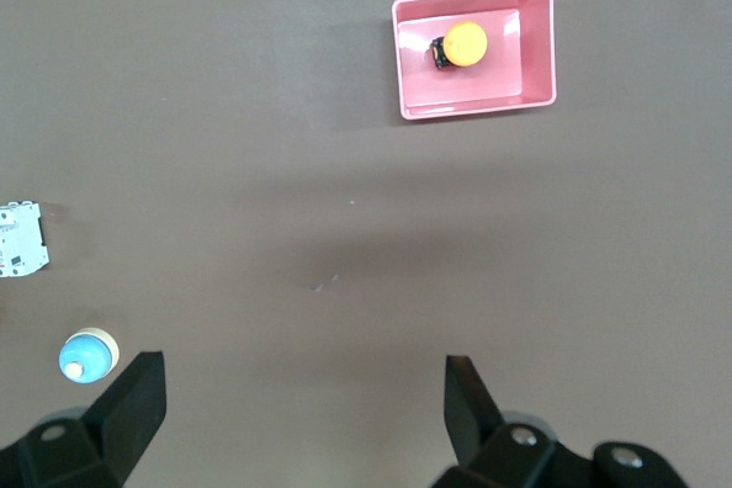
1. How far should the hand move laterally to line up with the pink box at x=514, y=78?
19.9 cm right.
2. Could you work out the full three-part move from my fingertips to the yellow button?
12.4 cm right, 16.2 cm up and 27.8 cm forward.
3. How far must you still advance to be level with the pink box?
35.8 cm.
4. Need the vertical delta between the gripper's pointing axis and the pink box in end-effector coordinates.
14.2 cm up.
